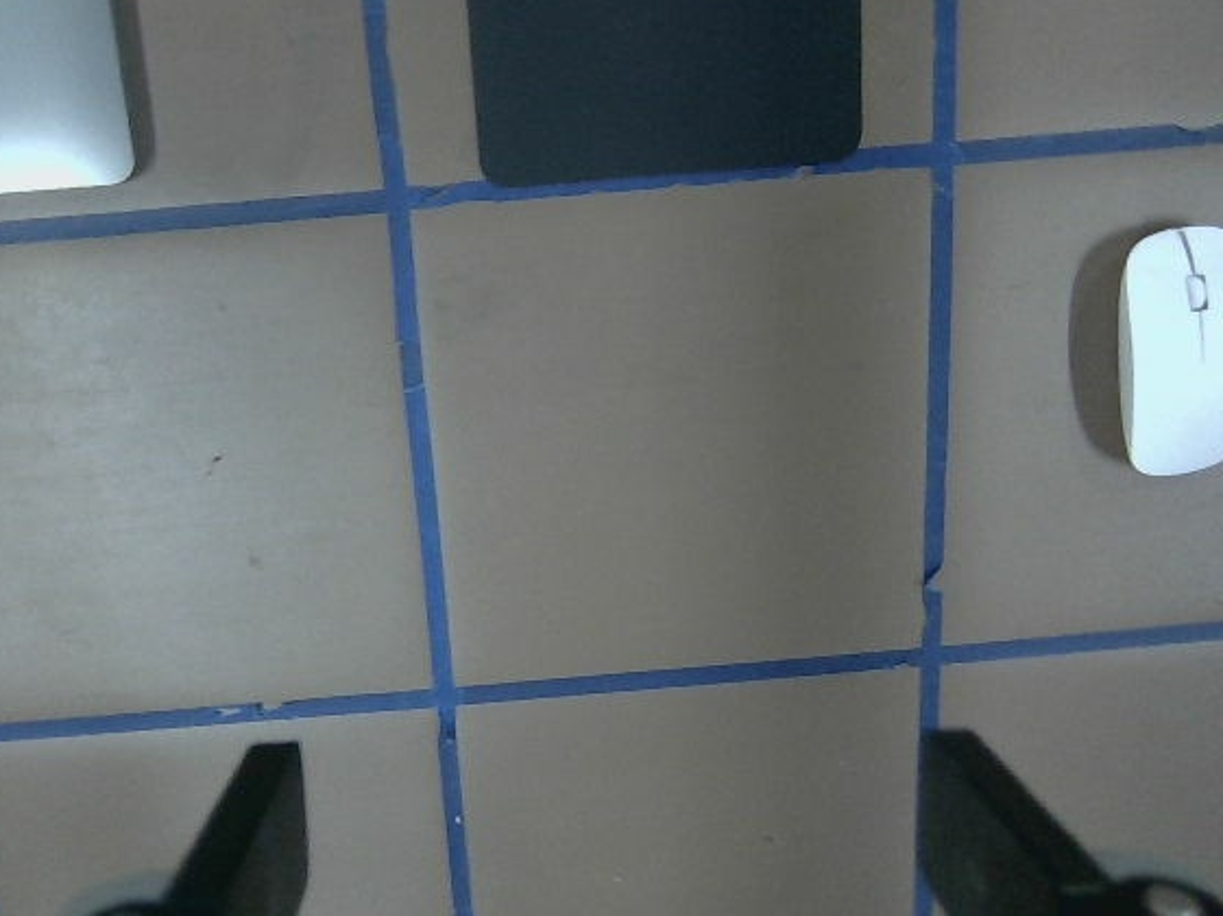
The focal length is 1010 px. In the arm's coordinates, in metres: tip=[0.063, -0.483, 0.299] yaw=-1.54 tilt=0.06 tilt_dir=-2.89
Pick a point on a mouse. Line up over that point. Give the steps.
Mouse: pixel (1171, 282)
Spot straight below the gripper: (547, 403)
Offset right in the picture ≈ 0.269 m
Offset up in the picture ≈ 0.052 m
Picture right, in the arm's axes = (cos(yaw), sin(yaw)) = (cos(-1.54), sin(-1.54)) = (0.031, -1.000)
Picture up, in the arm's axes = (-sin(yaw), cos(yaw)) = (1.000, 0.031)
Move = offset right * picture right + offset up * picture up = 0.269 * (0.031, -1.000) + 0.052 * (1.000, 0.031) = (0.060, -0.267) m
New position = tip + move = (0.063, -0.483) + (0.060, -0.267) = (0.123, -0.750) m
Length of the move = sqrt(0.060^2 + (-0.267)^2) = 0.274 m
Lined up already (within 0.02 m)? 0.274 >= 0.02, so no
